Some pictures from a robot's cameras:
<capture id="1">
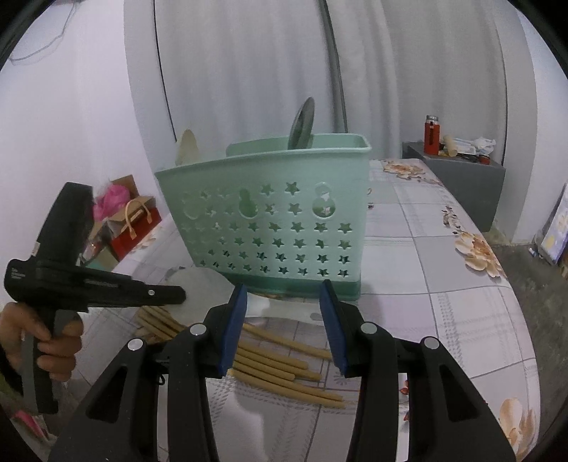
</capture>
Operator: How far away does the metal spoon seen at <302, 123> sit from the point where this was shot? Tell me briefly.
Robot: Somewhere near 151 millimeters.
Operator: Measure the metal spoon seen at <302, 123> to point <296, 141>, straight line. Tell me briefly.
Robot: They're about 15 millimeters apart.
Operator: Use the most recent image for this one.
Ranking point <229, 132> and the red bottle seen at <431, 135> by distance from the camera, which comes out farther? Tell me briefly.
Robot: I think point <229, 132>.
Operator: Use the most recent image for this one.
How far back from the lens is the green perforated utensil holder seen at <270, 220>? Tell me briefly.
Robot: 173 millimeters, roughly.
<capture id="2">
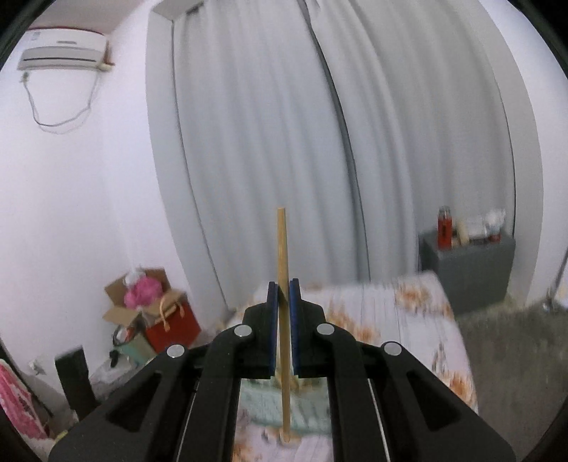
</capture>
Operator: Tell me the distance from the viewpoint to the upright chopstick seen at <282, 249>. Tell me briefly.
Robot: The camera is 147 millimeters from the upright chopstick seen at <282, 249>.
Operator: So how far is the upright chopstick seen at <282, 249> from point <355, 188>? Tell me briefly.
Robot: Approximately 995 millimeters.
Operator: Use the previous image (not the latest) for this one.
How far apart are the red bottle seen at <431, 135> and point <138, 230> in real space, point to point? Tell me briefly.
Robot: Estimated: 1554 millimeters.
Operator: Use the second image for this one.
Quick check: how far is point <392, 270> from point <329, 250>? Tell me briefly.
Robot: Best guess: 366 millimeters.
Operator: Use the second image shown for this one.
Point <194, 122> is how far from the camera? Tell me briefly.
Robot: Maybe 1182 millimeters.
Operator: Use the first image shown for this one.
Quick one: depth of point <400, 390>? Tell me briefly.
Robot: It's roughly 115 millimeters from the lens.
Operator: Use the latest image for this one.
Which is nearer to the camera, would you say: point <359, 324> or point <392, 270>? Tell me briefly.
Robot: Point <359, 324> is closer.
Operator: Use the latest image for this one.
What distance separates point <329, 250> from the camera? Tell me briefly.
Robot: Around 1183 millimeters.
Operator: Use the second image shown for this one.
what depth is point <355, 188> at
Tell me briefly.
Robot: 1040 millimeters or so.
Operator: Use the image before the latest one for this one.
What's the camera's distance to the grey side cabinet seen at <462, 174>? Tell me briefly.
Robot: It's 742 millimeters away.
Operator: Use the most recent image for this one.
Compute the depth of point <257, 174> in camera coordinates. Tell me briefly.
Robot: Maybe 1199 millimeters.
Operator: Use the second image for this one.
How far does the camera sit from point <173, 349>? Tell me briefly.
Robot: About 67 millimeters.
